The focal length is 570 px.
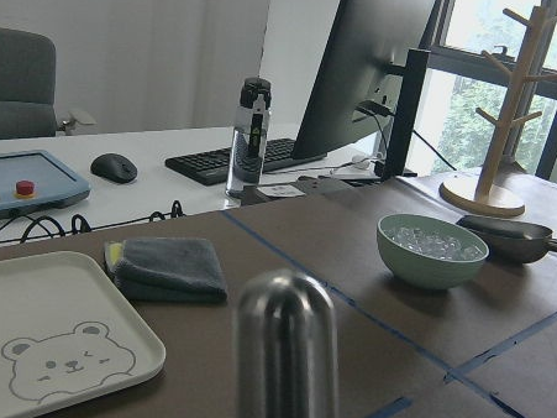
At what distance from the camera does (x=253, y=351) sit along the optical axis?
4.39 inches

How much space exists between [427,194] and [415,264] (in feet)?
1.360

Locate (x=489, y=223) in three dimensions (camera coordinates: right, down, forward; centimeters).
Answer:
(31.6, 2.1, 88.2)

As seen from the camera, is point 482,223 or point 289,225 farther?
point 482,223

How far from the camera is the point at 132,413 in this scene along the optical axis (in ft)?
1.435

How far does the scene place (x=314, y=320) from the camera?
4.39 inches

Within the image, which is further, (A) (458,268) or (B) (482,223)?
(B) (482,223)

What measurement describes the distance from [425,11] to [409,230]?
694 millimetres

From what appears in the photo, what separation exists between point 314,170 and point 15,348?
99.3 cm

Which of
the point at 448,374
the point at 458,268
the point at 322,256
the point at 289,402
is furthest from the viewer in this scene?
the point at 322,256

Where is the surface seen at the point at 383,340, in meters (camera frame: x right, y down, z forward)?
(0.106, 0.133, 0.594)

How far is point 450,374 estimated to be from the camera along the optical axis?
0.560 m

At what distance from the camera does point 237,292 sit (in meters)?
0.630

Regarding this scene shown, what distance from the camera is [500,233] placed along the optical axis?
84.3 centimetres

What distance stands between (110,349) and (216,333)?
10.3cm

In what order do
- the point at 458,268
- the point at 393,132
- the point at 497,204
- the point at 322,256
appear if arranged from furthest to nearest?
the point at 393,132
the point at 497,204
the point at 322,256
the point at 458,268

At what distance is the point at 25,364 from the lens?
0.463 metres

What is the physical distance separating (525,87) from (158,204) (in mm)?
733

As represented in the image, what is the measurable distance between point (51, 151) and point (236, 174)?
43.0cm

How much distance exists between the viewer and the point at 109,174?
1.154 metres

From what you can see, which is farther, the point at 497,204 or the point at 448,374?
the point at 497,204

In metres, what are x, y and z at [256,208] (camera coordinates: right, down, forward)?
(-0.034, -0.001, 0.862)

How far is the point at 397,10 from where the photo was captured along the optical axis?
1.103 metres
